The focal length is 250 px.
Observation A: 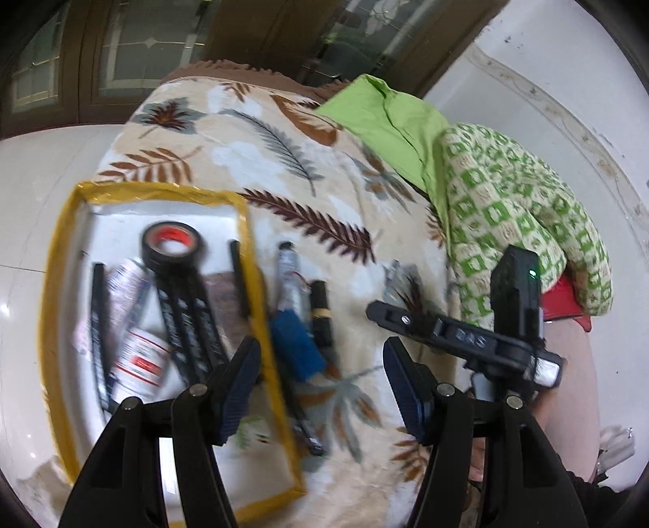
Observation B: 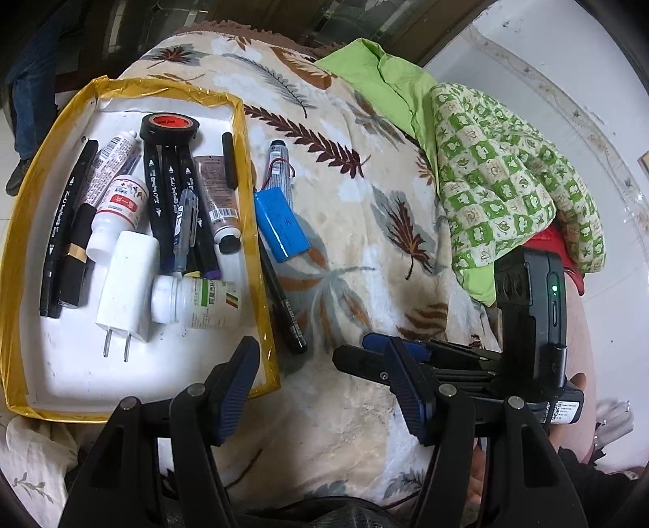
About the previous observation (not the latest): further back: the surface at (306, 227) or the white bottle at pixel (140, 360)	the surface at (306, 227)
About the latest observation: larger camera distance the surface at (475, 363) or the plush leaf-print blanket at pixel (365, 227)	the plush leaf-print blanket at pixel (365, 227)
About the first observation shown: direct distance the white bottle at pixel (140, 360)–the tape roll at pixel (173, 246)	10.8 cm
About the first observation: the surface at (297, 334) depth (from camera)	23.0 cm
